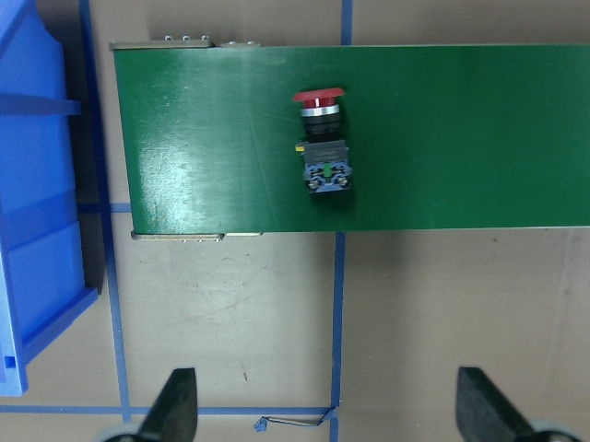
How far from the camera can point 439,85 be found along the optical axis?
0.341 metres

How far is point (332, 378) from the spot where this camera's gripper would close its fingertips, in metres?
0.343

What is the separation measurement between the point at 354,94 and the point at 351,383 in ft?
1.044

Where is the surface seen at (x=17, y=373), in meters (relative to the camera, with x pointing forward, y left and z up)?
(0.322, 0.211, -0.114)

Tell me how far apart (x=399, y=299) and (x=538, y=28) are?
294 millimetres

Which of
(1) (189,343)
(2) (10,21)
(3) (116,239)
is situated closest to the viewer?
(2) (10,21)

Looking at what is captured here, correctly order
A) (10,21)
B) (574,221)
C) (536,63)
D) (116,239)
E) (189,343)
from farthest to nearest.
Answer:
(189,343) > (116,239) > (574,221) > (536,63) > (10,21)

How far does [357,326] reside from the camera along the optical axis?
0.467m

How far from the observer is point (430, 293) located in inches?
18.02

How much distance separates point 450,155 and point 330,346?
24.4cm

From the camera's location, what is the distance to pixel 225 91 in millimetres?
342

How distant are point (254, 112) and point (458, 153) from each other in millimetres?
171

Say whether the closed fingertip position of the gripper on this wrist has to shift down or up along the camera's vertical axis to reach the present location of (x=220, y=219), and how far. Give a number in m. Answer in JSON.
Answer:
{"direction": "up", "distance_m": 0.060}

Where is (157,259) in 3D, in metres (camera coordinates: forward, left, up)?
(0.448, 0.147, -0.038)

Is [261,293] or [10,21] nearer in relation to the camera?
[10,21]

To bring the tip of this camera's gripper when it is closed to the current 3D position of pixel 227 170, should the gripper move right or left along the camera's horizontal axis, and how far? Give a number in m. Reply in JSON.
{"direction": "left", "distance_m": 0.071}

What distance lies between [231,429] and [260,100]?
0.375m

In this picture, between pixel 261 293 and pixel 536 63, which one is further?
pixel 261 293

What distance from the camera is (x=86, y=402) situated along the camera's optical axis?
0.488m

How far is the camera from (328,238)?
0.443 metres

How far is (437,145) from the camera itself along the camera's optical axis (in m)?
0.352

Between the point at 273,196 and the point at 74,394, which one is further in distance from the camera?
the point at 74,394

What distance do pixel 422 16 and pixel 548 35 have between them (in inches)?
4.70

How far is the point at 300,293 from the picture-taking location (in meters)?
0.457

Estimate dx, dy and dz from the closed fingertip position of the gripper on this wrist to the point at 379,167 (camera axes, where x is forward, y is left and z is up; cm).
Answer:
(19.6, -5.6, 10.4)

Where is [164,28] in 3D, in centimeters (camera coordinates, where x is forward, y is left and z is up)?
(39.4, 12.2, 18.0)

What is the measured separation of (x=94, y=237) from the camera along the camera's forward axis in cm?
44.2
